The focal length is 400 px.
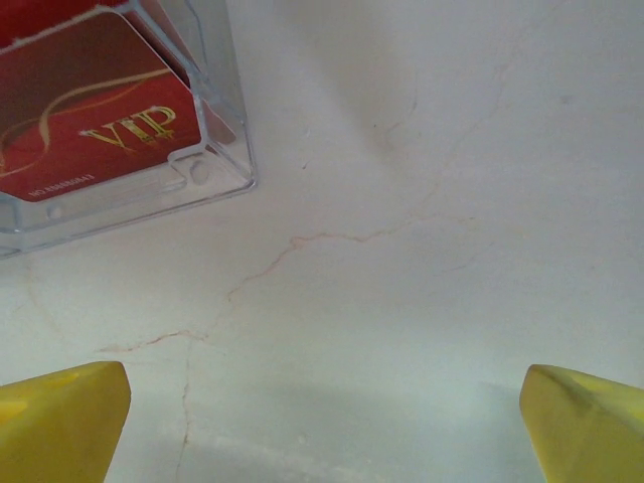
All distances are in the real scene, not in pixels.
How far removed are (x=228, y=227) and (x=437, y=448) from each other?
3.63 inches

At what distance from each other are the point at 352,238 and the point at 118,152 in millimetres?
80

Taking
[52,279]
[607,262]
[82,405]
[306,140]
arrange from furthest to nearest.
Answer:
[52,279] → [306,140] → [607,262] → [82,405]

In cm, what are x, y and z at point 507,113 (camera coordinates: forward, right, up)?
(11.3, 5.4, 3.7)

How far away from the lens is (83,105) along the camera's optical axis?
10.4 cm

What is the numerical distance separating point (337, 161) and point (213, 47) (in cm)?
6.1

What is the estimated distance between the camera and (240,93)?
133mm

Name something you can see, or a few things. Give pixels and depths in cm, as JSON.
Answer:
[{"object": "red VIP card", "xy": [91, 111], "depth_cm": 10.7}]

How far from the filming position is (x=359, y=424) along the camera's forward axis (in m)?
0.118

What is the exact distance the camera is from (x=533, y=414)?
0.091 meters

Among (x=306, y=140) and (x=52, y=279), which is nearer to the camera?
(x=306, y=140)

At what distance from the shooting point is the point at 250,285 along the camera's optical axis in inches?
5.06

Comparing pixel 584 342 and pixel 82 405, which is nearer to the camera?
pixel 82 405

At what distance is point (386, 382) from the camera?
117 millimetres

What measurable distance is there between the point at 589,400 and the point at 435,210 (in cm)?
6.0

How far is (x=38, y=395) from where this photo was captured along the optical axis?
0.074m

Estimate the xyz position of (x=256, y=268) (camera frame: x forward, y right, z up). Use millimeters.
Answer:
(128, -21, -9)

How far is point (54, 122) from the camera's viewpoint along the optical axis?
10.8 centimetres
